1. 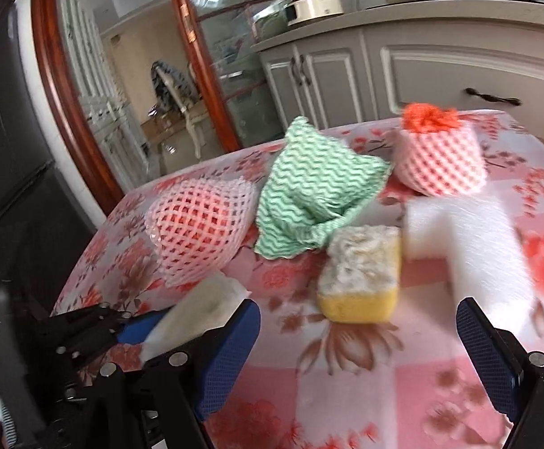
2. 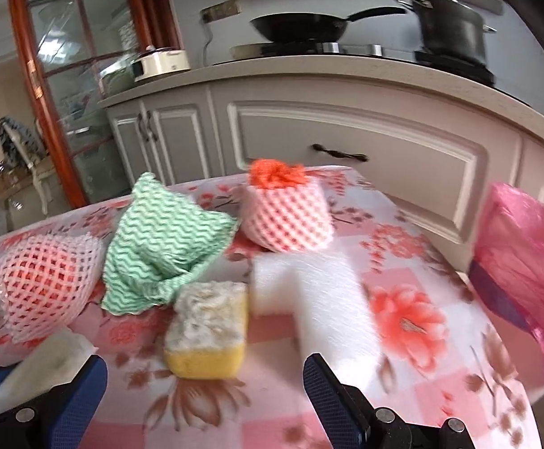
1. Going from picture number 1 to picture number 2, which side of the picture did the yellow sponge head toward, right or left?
Left
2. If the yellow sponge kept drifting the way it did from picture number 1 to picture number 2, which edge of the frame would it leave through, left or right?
Left
